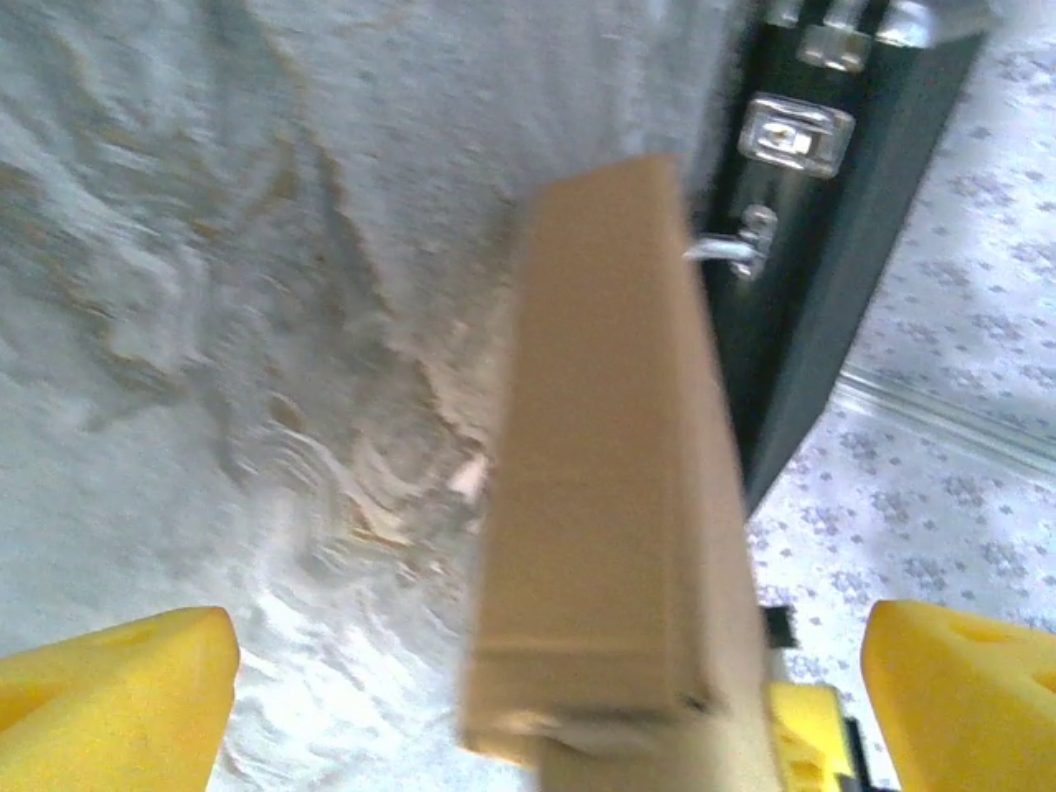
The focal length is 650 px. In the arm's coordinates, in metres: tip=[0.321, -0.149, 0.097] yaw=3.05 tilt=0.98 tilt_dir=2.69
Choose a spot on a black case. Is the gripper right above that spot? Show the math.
Black case: at (870, 73)
Where the gripper would land: (198, 403)
Error right in the image ≈ 0.252 m
Error up in the image ≈ 0.012 m
Image right, in the arm's axes = (cos(yaw), sin(yaw)) = (cos(3.05), sin(3.05)) = (-0.996, 0.091)
Image up, in the arm's axes = (-sin(yaw), cos(yaw)) = (-0.091, -0.996)
Move = error right * image right + error up * image up = 0.252 * (-0.996, 0.091) + 0.012 * (-0.091, -0.996) = (-0.252, 0.011) m
New position = tip + move = (0.321, -0.149) + (-0.252, 0.011) = (0.069, -0.138) m
Distance to move = sqrt((-0.252)^2 + 0.011^2) = 0.252 m
Lined up (within 0.02 m)? 0.252 >= 0.02, so no
